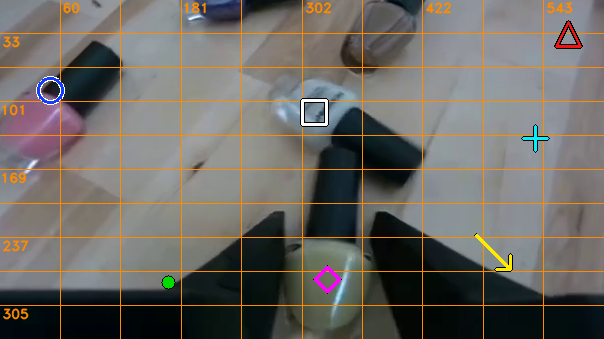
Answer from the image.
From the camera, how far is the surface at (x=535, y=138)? about 0.119 m
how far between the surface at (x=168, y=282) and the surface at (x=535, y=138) about 0.140 m
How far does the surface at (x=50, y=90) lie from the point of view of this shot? about 0.126 m
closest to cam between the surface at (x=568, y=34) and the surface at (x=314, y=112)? the surface at (x=314, y=112)
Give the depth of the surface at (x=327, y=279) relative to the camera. about 0.093 m
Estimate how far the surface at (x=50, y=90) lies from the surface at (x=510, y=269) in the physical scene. about 0.178 m
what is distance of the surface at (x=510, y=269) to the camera about 0.100 m
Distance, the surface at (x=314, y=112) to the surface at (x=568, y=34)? about 0.119 m
